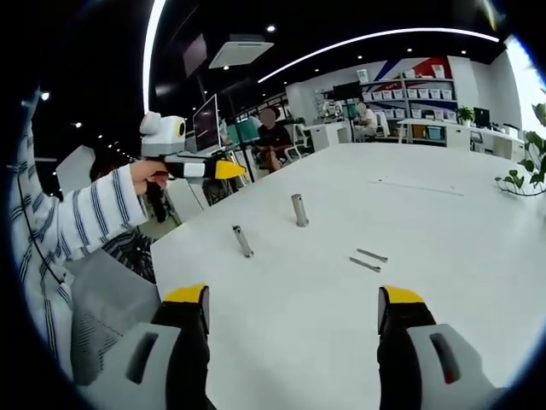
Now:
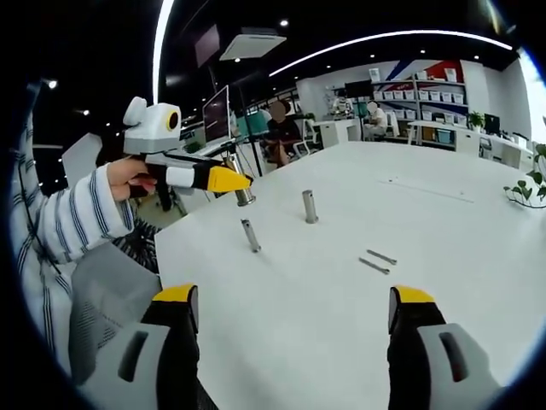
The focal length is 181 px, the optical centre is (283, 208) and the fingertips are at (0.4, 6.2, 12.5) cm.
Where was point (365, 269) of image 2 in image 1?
[356, 269]
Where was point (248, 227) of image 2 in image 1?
[239, 233]
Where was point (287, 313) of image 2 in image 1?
[279, 314]
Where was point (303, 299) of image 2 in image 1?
[295, 300]
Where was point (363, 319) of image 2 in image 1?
[354, 319]
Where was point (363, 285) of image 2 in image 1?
[354, 286]
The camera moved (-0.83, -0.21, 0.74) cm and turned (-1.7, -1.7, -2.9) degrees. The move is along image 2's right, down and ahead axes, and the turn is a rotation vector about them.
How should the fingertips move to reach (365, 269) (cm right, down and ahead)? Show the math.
Match in image 1: (356, 269)
Lens distortion: too large to triangulate
Estimated depth ~ 22.2 cm
Right of the camera ~ 11.3 cm
Down from the camera ~ 8.4 cm
From the fingertips = (right, down, depth) - fingertips = (11.3, 8.4, 22.2) - (0.4, 6.2, 12.5) = (10.9, 2.2, 9.7) cm
Between the fingers? no
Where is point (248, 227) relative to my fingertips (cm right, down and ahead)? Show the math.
Match in image 1: (239, 233)
Lens distortion: small
Without the rotation = (239, 233) rotated by (1.7, 1.7, 2.9) degrees = (244, 225)
Parallax in x = 244 - 248 = -4 px, too small to triangulate
Estimated depth ~ 29.0 cm
Right of the camera = (x - centre x) * depth / focal length = (248 - 283) * 29.0 / 181 = -5.6 cm
Down from the camera = (y - centre y) * depth / focal length = (227 - 208) * 29.0 / 181 = 3.0 cm
From the fingertips = (right, down, depth) - fingertips = (-5.6, 3.0, 29.0) - (0.4, 6.2, 12.5) = (-6.0, -3.2, 16.5) cm
Between the fingers? no
